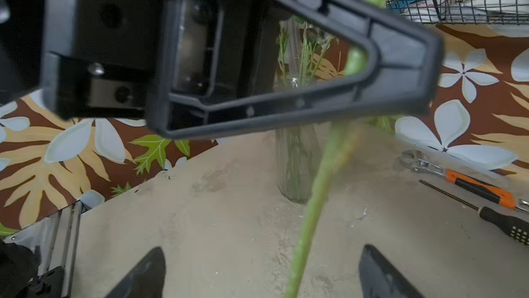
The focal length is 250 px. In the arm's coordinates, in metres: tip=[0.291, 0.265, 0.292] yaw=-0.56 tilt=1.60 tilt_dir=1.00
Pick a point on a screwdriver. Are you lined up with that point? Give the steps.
Screwdriver: pixel (525, 236)
Going straight down, the gripper lands at: (262, 260)
Gap right in the picture ≈ 0.312 m
Gap up in the picture ≈ 0.176 m
Picture right, in the arm's axes = (cos(yaw), sin(yaw)) = (cos(-0.56), sin(-0.56)) = (0.847, -0.531)
Picture up, in the arm's axes = (-sin(yaw), cos(yaw)) = (0.531, 0.847)
Move = gap right × picture right + gap up × picture up = 0.312 × (0.847, -0.531) + 0.176 × (0.531, 0.847) = (0.358, -0.017) m
New position = tip + move = (0.291, 0.265) + (0.358, -0.017) = (0.649, 0.248) m
Length of the move = √(0.358² + (-0.017)²) = 0.358 m
Lined up (within 0.02 m)? 0.358 ≥ 0.02, so no
